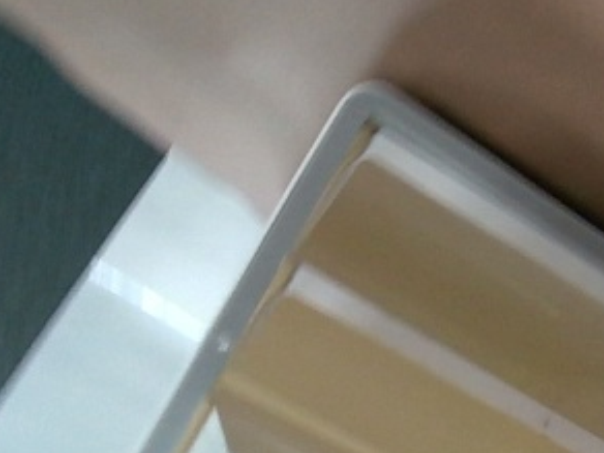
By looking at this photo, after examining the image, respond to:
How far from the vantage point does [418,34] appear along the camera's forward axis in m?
0.298

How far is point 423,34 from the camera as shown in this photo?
0.296 meters

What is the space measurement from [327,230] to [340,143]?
41mm

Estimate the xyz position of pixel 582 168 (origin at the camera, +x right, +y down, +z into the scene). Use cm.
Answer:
(11.3, -2.4, 31.4)

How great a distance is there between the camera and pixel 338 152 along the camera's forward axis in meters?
0.334

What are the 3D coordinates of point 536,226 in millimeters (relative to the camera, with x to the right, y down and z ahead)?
(104, 0, 346)

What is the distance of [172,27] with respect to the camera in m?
0.460

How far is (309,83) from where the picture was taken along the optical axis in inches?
16.28

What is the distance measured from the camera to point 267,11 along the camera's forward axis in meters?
0.363

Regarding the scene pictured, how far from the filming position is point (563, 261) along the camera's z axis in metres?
0.351

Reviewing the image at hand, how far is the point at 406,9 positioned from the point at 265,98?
0.198 meters

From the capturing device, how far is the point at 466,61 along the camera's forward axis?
0.294 metres

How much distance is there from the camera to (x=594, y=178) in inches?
12.36

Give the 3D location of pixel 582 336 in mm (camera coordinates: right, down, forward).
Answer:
(151, 59, 412)
